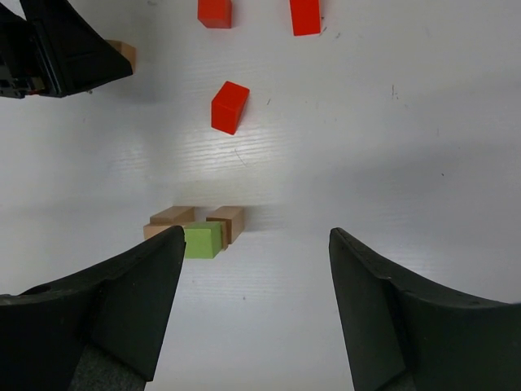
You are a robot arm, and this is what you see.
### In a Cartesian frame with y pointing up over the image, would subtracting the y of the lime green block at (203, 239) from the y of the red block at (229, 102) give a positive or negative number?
positive

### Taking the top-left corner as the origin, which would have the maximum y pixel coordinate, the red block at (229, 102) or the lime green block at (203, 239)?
the lime green block

